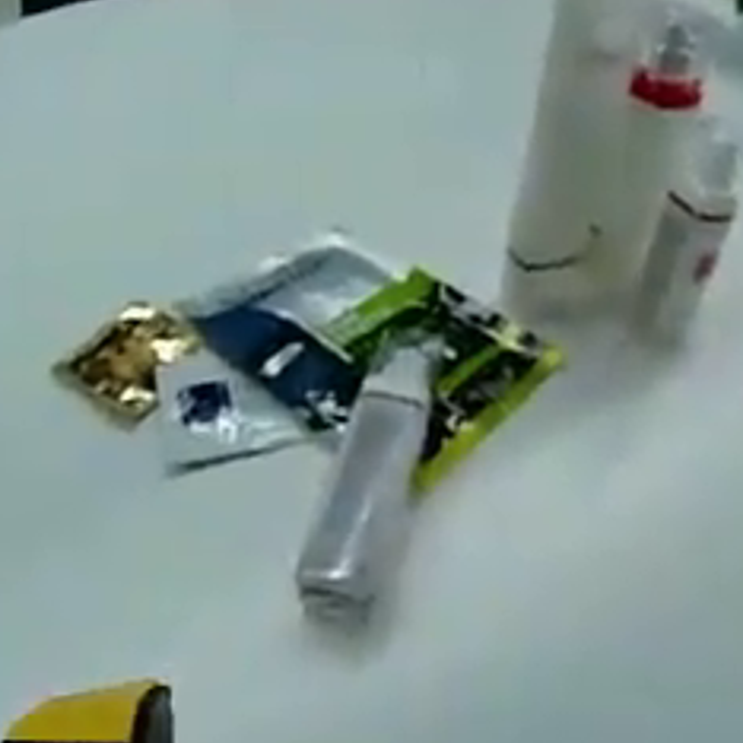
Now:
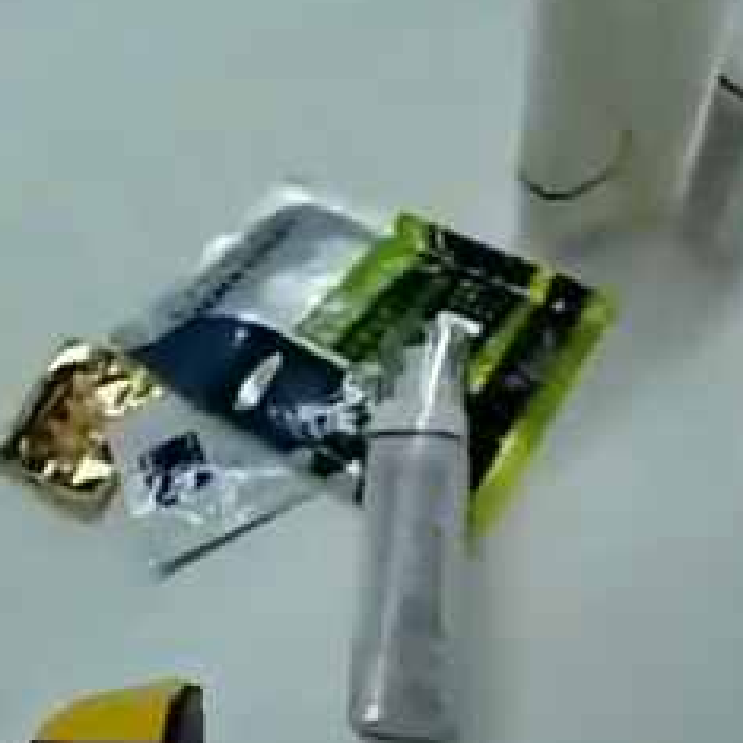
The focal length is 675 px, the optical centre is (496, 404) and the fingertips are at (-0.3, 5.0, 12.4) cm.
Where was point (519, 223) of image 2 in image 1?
[503, 288]
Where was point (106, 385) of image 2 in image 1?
[162, 339]
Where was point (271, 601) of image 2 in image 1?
[258, 507]
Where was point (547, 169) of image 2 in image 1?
[527, 245]
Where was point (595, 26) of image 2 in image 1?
[576, 140]
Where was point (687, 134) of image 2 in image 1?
[643, 235]
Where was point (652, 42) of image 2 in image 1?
[621, 159]
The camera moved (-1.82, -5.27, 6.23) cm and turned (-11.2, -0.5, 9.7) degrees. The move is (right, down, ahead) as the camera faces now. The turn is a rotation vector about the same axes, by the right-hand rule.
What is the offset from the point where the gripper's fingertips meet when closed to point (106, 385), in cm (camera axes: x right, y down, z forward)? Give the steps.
Match in image 1: (162, 339)
Lens distortion: noticeable, but triangulation still works here
Without the rotation = (162, 339) rotated by (11.2, 0.5, -9.7) degrees = (142, 262)
Disparity in y = 262 - 385 = -123 px
Pixels from centre = 262 - 404 = -142 px
Depth = (focal length · move down - pixels from centre · move ahead) / disparity = (675 · (-5.27) - (-142) · 6.23) / (-123) = (-3557.25 - (-884.66)) / (-123) = -2672.59 / (-123) = 21.7 cm
Right of the camera ≈ -14.2 cm
Down from the camera ≈ -0.7 cm
From the fingertips = (right, down, depth) - fingertips = (-14.2, -0.7, 21.7) - (-0.3, 5.0, 12.4) = (-13.9, -5.7, 9.3) cm
Would closing now pinch that exact spot? no
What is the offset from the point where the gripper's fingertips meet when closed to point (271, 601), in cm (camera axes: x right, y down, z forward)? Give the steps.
Match in image 1: (258, 507)
Lens distortion: noticeable, but triangulation still works here
Without the rotation = (258, 507) rotated by (11.2, 0.5, -9.7) degrees = (278, 412)
Disparity in y = 412 - 601 = -189 px
Pixels from centre = 412 - 404 = 8 px
Depth = (focal length · move down - pixels from centre · move ahead) / disparity = (675 · (-5.27) - 8 · 6.23) / (-189) = (-3557.25 - 49.84) / (-189) = -3607.09 / (-189) = 19.1 cm
Right of the camera ≈ -6.8 cm
Down from the camera ≈ 6.0 cm
From the fingertips = (right, down, depth) - fingertips = (-6.8, 6.0, 19.1) - (-0.3, 5.0, 12.4) = (-6.5, 1.0, 6.7) cm
Would closing now pinch that exact spot? no
